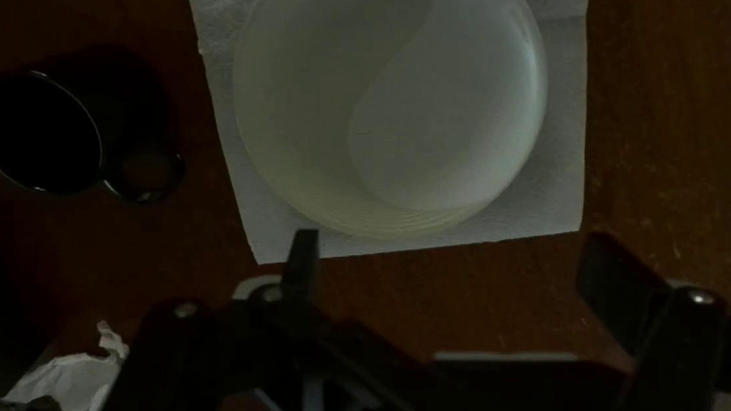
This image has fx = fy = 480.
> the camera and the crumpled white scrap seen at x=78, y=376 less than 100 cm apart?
Yes.
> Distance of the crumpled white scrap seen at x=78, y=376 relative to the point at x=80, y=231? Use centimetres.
Approx. 17.5 cm.
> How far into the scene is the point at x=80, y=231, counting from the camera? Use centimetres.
Approx. 43.8 cm.
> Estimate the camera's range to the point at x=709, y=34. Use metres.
Approx. 0.338 m.
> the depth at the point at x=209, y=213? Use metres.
Approx. 0.422 m.
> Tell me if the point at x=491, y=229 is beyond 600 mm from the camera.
No.
